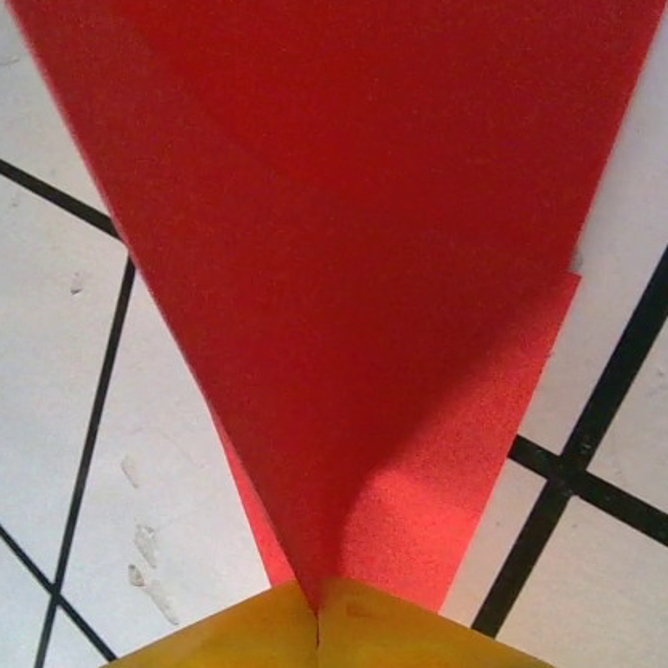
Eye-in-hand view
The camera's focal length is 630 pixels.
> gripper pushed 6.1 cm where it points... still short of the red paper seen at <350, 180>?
No
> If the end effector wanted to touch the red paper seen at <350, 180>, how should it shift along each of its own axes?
0.5 cm to the right, 5.6 cm up, 3.4 cm forward
